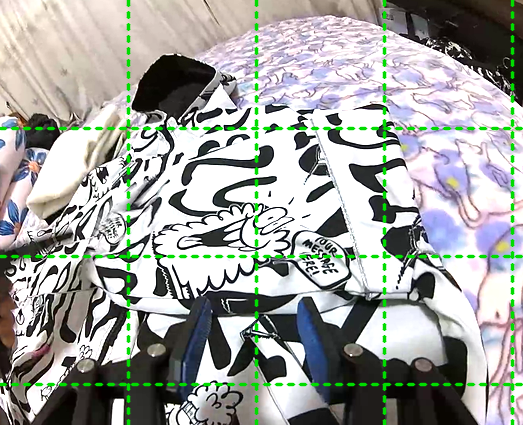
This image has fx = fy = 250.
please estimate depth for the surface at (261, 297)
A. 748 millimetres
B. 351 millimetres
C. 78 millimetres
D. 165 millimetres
D

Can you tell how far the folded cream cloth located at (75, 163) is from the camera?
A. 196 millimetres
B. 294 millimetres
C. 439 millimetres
C

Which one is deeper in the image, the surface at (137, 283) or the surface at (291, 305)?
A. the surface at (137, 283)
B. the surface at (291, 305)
A

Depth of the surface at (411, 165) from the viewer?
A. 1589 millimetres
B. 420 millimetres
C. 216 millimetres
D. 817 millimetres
C

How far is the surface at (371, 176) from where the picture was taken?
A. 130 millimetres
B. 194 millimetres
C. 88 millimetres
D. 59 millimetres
B

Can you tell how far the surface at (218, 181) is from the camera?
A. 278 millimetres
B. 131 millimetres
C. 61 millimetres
A

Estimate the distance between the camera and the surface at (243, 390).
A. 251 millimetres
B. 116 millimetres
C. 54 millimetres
B

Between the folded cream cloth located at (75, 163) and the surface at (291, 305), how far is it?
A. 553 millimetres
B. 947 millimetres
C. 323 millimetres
A

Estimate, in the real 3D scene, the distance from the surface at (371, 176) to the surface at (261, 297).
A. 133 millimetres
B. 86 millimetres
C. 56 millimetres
A

